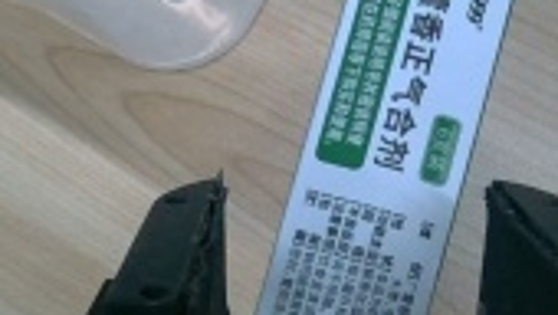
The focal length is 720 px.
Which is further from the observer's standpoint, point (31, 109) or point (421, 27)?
point (31, 109)

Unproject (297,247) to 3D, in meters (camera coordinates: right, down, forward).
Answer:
(0.003, 0.015, 0.119)

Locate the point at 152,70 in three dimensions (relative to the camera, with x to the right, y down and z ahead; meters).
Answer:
(-0.038, -0.026, 0.220)

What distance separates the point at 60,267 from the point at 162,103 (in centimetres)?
5.8

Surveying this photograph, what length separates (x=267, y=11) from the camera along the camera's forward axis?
0.220 metres

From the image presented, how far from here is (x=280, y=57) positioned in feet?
0.714

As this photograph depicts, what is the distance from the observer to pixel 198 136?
0.216m

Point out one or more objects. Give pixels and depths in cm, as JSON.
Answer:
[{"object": "white-and-green box", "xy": [385, 241], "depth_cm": 11.7}]

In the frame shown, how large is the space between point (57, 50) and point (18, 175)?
4.0 centimetres

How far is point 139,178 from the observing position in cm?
21.5

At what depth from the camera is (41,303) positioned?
212 millimetres

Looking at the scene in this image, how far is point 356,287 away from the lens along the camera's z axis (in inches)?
4.59

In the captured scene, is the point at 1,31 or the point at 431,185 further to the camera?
the point at 1,31

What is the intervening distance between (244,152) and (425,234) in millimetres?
104

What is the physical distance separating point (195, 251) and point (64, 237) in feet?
0.460

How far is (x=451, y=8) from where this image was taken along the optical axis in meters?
0.121

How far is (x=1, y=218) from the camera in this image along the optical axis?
216 millimetres
